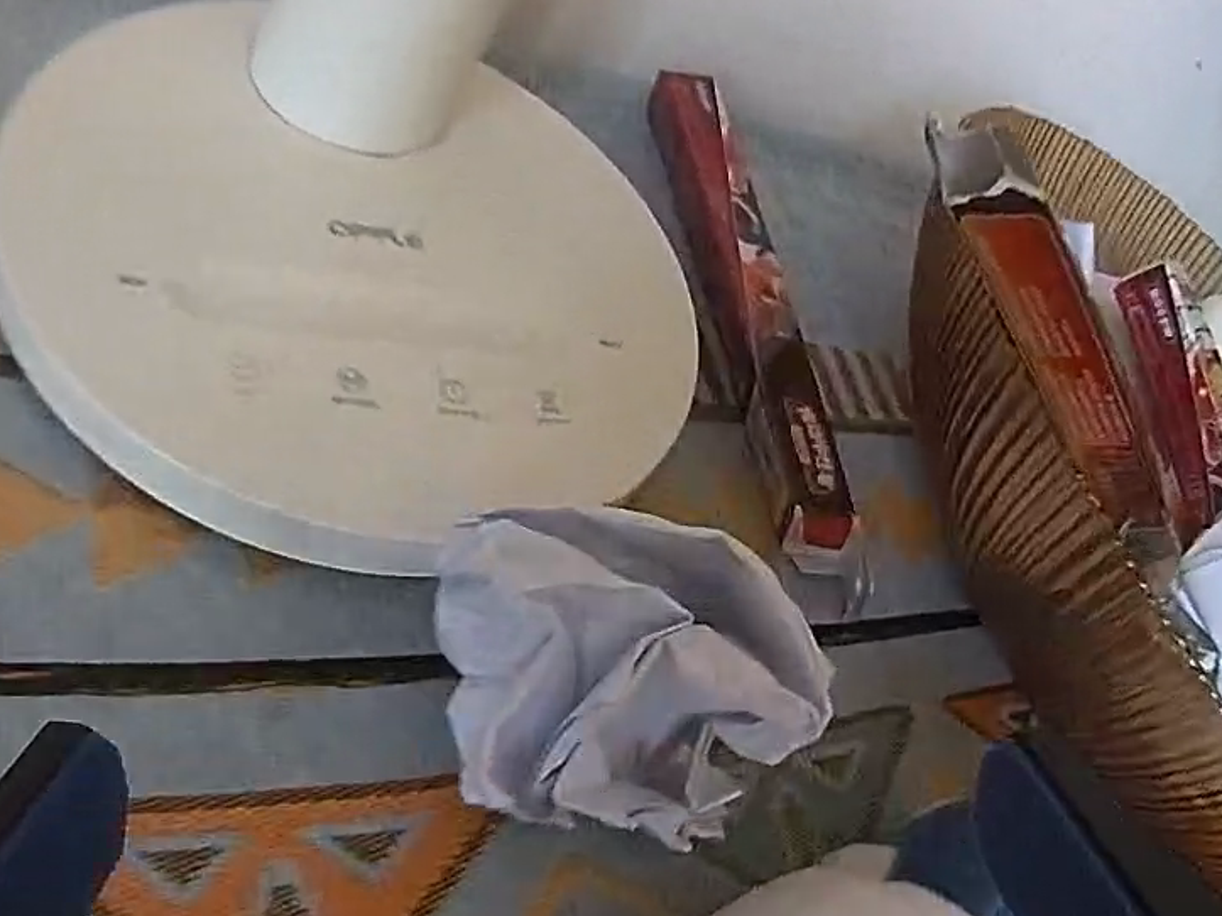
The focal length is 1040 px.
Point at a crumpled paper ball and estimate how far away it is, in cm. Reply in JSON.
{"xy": [631, 670], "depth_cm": 13.3}
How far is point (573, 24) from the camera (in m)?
0.296
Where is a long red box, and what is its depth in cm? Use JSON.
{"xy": [749, 323], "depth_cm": 24.3}
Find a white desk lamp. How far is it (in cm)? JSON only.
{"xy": [335, 306], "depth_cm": 18.8}
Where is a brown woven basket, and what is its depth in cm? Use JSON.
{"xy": [1079, 661], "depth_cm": 17.5}
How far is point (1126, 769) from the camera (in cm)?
17.5
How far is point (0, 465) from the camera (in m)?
0.154
